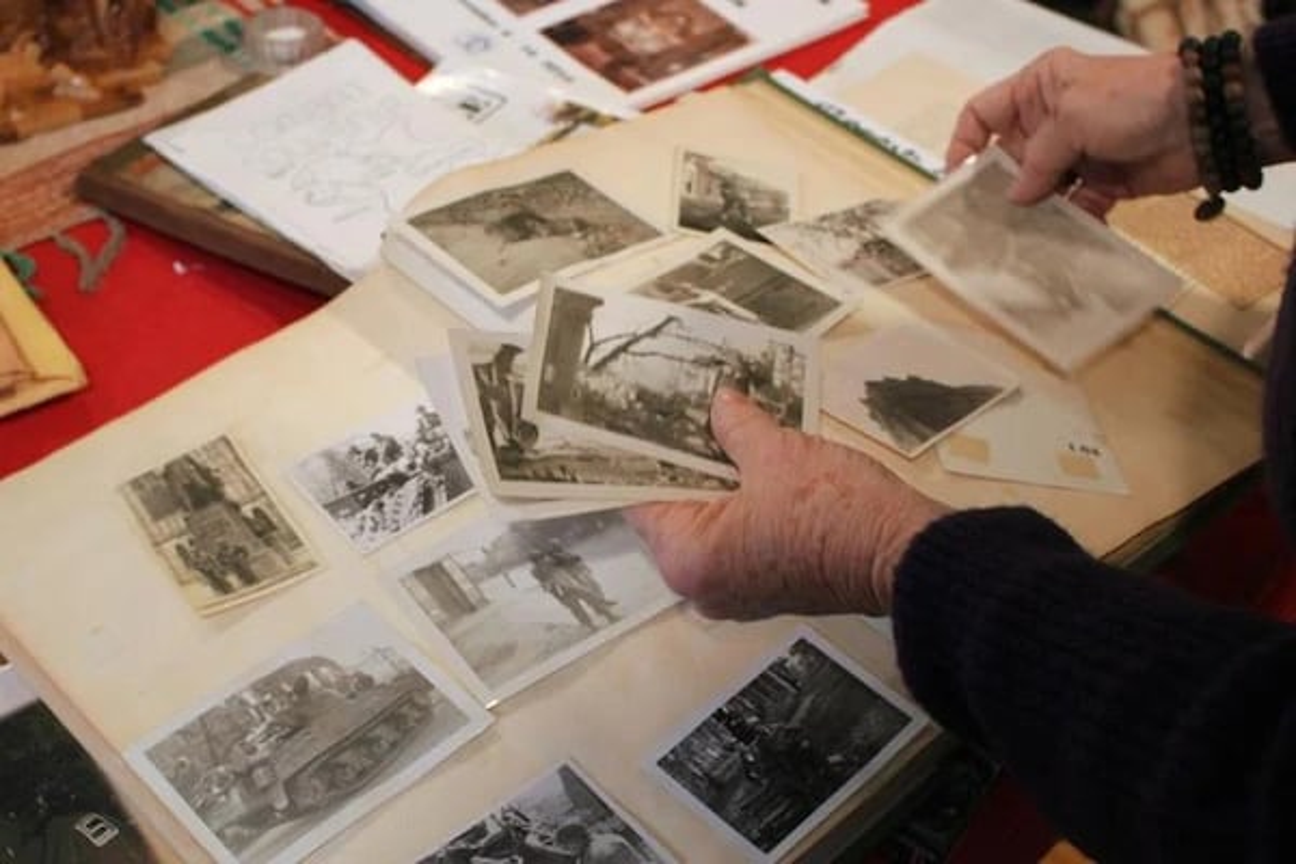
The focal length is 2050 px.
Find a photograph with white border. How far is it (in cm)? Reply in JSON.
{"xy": [1033, 262], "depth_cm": 106.1}
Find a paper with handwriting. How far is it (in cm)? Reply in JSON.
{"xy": [327, 154], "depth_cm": 113.6}
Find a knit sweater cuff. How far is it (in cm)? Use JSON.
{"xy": [962, 599], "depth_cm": 78.7}
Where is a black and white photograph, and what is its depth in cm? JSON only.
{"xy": [532, 595], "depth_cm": 87.5}
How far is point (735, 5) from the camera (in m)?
1.323
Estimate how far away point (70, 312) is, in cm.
104.2
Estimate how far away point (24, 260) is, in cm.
106.2
